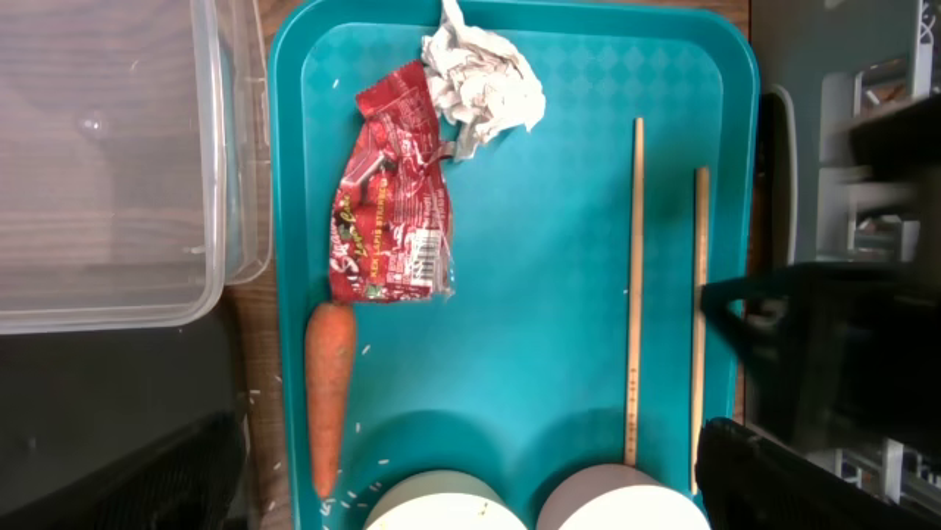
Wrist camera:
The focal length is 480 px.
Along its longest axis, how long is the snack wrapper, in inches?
5 in
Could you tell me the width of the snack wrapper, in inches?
2 in
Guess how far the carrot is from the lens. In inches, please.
11 in
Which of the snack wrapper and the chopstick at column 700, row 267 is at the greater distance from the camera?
the chopstick
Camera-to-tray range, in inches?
13 in
